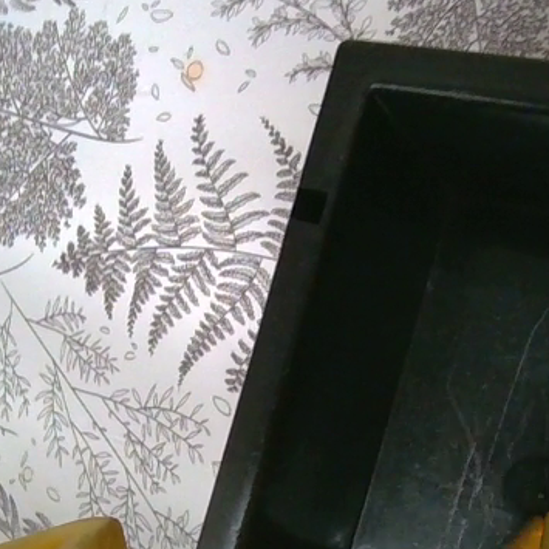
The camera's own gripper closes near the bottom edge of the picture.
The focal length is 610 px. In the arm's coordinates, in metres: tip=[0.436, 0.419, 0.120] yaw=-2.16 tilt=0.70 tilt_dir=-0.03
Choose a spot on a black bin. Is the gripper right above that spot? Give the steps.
Black bin: pixel (540, 305)
Going straight down, the gripper lands at: (461, 471)
Error right in the image ≈ 0.025 m
Error up in the image ≈ 0.048 m
Image right, in the arm's axes = (cos(yaw), sin(yaw)) = (cos(-2.16), sin(-2.16)) = (-0.556, -0.831)
Image up, in the arm's axes = (-sin(yaw), cos(yaw)) = (0.831, -0.556)
Move = error right × image right + error up × image up = 0.025 × (-0.556, -0.831) + 0.048 × (0.831, -0.556) = (0.026, -0.047) m
New position = tip + move = (0.436, 0.419) + (0.026, -0.047) = (0.462, 0.372) m
Distance to move = √(0.026² + (-0.047)²) = 0.054 m
Lined up (within 0.02 m)? 0.054 ≥ 0.02, so no
